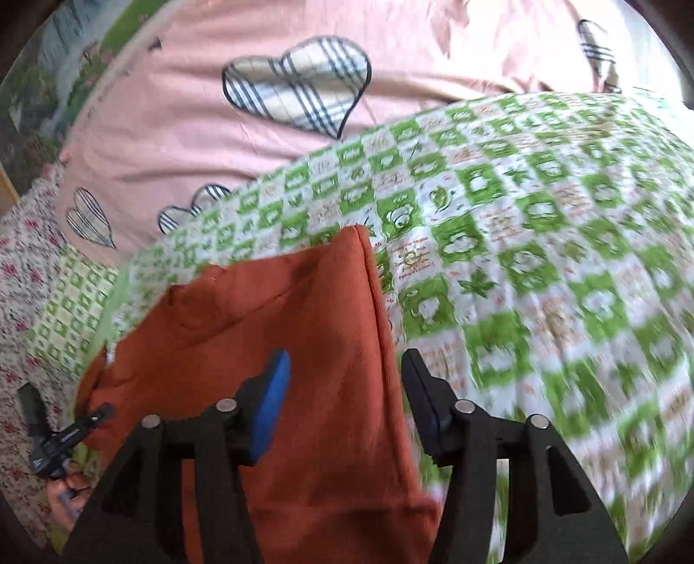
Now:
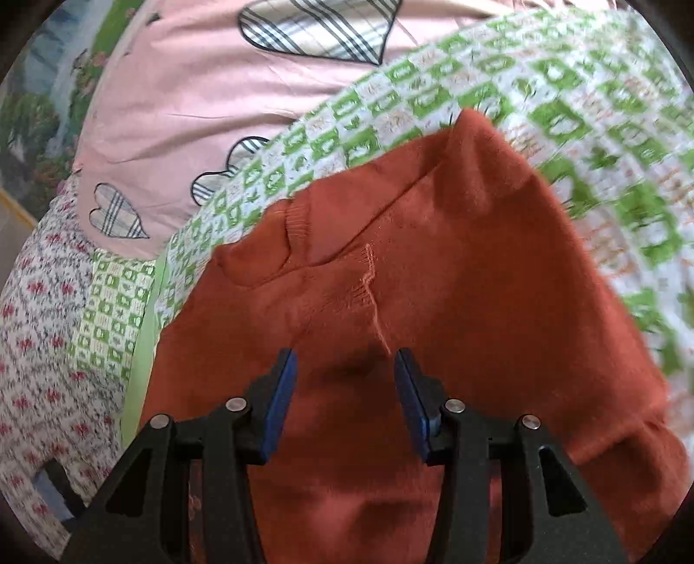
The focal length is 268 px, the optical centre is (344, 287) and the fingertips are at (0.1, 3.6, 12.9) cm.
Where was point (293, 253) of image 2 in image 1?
[219, 312]
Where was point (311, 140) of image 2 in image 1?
[261, 206]
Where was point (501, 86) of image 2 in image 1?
[419, 195]
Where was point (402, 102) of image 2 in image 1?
[337, 191]
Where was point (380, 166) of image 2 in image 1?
[290, 260]
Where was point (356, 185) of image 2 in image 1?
[270, 271]
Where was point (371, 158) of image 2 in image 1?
[297, 244]
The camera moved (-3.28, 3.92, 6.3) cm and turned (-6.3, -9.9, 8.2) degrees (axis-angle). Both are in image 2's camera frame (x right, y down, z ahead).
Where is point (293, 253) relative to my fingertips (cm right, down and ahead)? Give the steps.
Same point in image 1: (219, 312)
Lens distortion: too large to triangulate
Depth by eye ≈ 21.6 cm
Right of the camera = (x - centre x) × depth / focal length = (293 - 344) × 21.6 / 268 = -4.1 cm
Down from the camera = (y - centre y) × depth / focal length = (253 - 287) × 21.6 / 268 = -2.7 cm
Offset = (right, down, depth) - fingertips = (-4.1, -2.7, 21.6) - (0.1, 3.6, 12.9) = (-4.2, -6.3, 8.7) cm
Between the fingers? no
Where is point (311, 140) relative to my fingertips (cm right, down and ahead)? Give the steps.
Same point in image 1: (261, 206)
Lens distortion: too large to triangulate
Depth by eye ≈ 28.4 cm
Right of the camera ≈ -3.9 cm
Down from the camera ≈ -17.6 cm
Offset = (right, down, depth) - fingertips = (-3.9, -17.6, 28.4) - (0.1, 3.6, 12.9) = (-4.0, -21.2, 15.5) cm
Between the fingers? no
